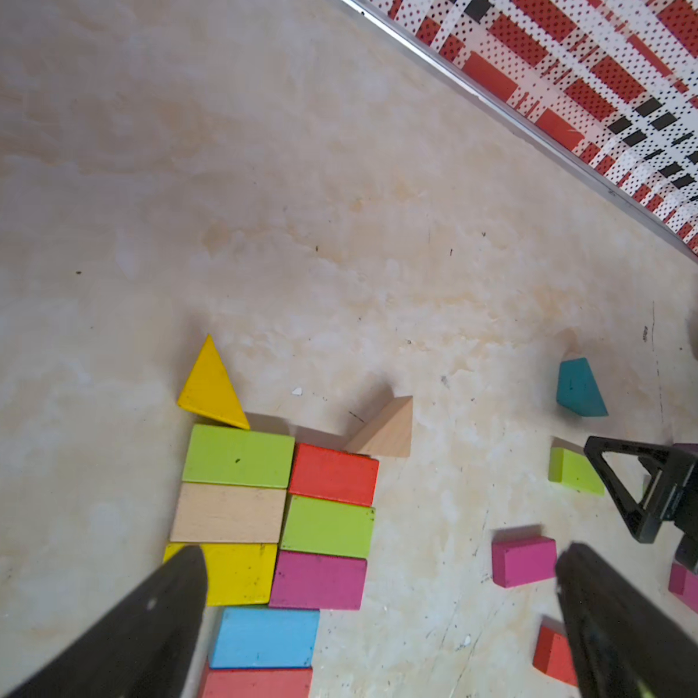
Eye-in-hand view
distance from fingertips to the wood wedge at (385, 432) - 0.17 meters
gripper lateral delta to the yellow wedge at (210, 387) - left 0.10 meters
remaining stroke from the fingertips to the yellow wedge at (210, 387) - 0.12 meters
